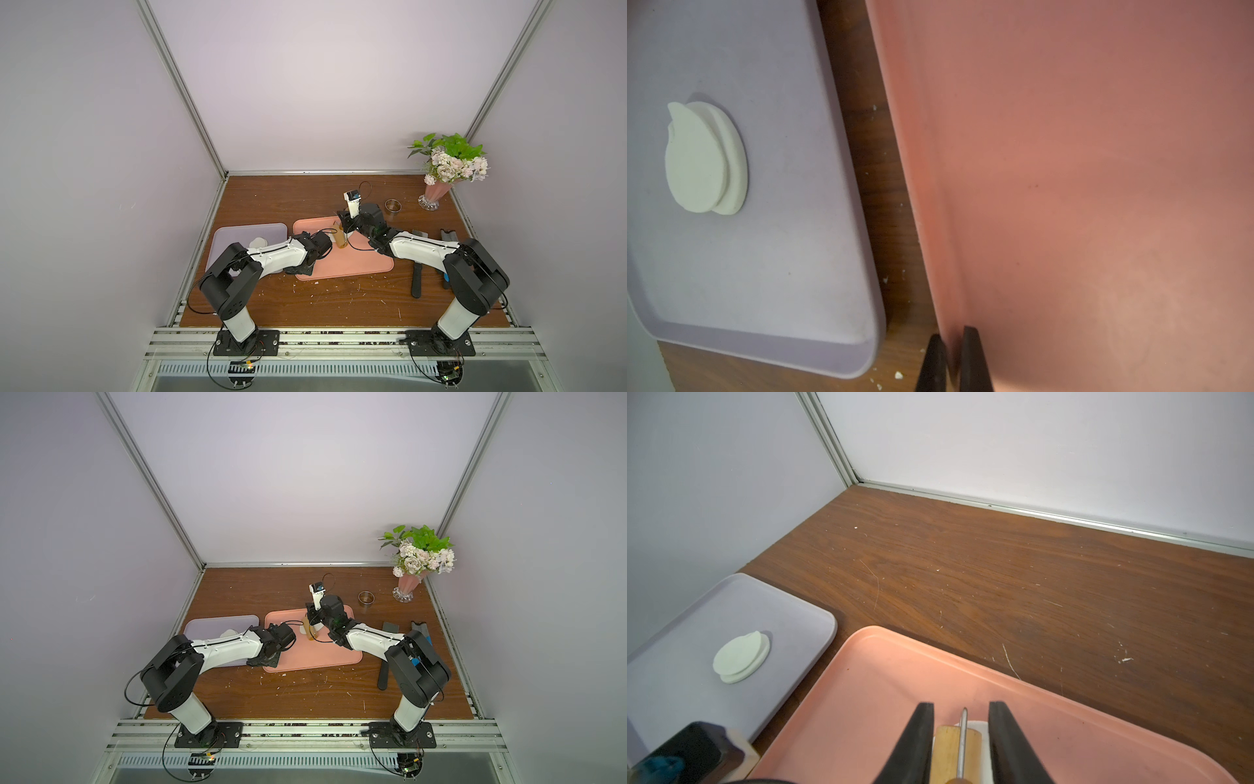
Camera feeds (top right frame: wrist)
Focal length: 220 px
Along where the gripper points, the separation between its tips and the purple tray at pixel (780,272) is 42 mm.
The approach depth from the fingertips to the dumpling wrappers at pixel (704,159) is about 63 mm.
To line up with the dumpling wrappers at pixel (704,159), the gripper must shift left.
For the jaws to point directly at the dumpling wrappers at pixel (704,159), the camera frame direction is up.
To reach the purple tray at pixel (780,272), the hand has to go left.
